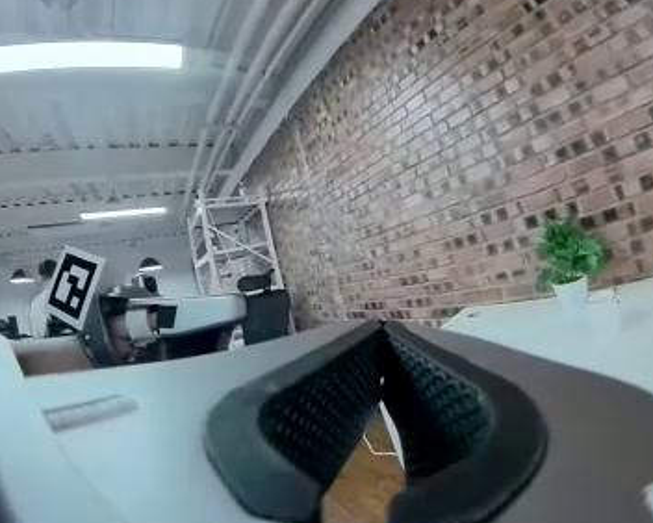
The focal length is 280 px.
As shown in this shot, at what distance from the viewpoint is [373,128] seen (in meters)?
1.337

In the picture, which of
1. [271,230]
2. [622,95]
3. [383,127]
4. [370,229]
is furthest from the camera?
[271,230]

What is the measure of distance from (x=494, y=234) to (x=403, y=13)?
1134mm

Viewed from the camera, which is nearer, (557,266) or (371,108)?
(557,266)

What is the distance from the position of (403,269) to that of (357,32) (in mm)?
1376

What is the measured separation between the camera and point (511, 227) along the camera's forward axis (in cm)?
87.8

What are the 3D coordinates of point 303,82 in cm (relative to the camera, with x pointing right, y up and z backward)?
(-21.9, 128.8, -180.3)

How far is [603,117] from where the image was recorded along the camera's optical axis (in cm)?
50.1

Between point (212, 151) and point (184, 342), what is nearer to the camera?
point (184, 342)

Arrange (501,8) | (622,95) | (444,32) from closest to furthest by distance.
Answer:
(622,95), (501,8), (444,32)

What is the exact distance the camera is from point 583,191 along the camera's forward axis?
2.067 feet

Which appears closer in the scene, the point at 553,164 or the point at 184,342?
the point at 184,342

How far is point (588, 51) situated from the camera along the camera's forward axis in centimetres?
45.2

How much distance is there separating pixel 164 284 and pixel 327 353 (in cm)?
610.1

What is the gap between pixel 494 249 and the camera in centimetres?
95.9

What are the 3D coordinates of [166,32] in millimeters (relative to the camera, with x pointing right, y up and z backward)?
(-1291, 1564, -1554)

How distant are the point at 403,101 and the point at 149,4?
183.6cm

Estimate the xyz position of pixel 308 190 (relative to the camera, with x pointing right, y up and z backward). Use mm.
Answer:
(-138, 513, -2021)

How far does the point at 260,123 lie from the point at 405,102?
1.889 meters

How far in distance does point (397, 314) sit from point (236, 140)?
2968 millimetres

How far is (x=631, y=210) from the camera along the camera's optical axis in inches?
20.50

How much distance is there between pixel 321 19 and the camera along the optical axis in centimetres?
147.0

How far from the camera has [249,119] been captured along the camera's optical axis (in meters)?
2.828
